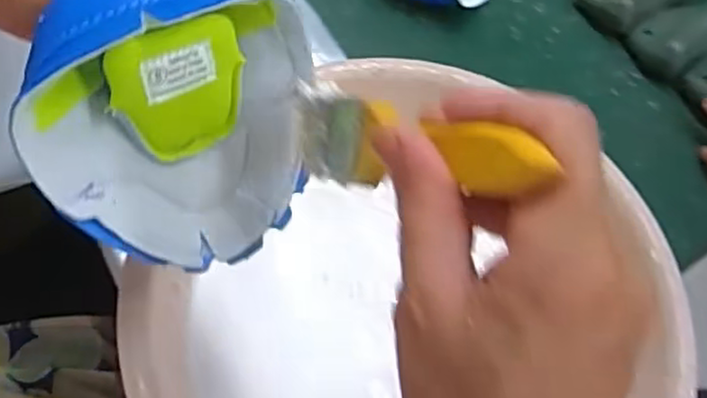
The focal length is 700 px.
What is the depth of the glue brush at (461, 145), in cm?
25.5
